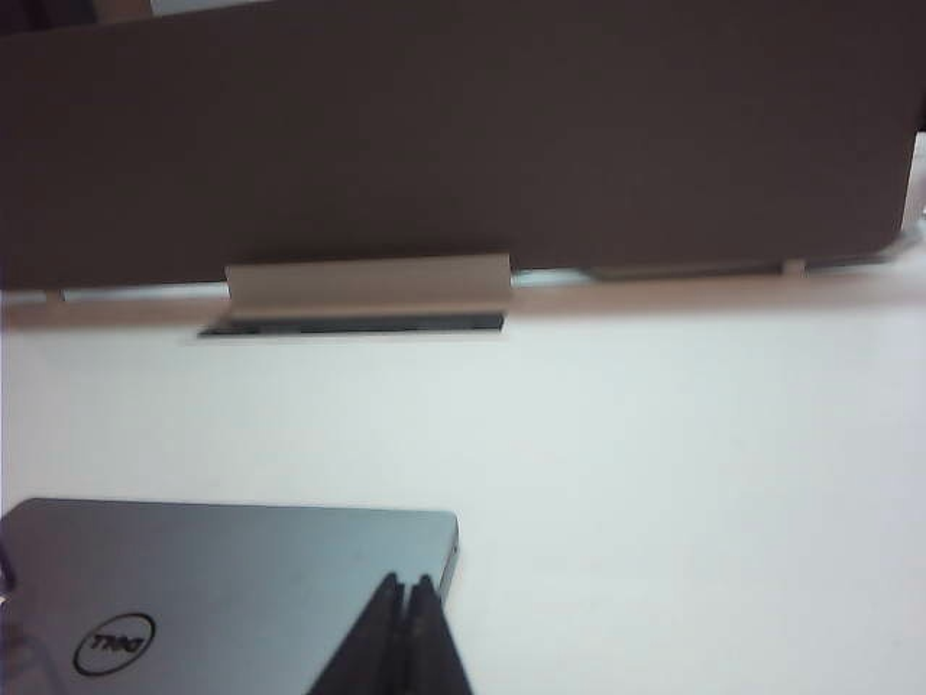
Test item: indicate whether the Dell logo at (x=120, y=640) is located left or right of the gripper.
Answer:
left
In which lateral direction, left or right, does the laptop at (x=133, y=597) sit relative to the gripper?
Answer:
left
how much further does the gripper need to advance to be level with the laptop at (x=133, y=597)
Give it in metres.
Answer:
0.178 metres
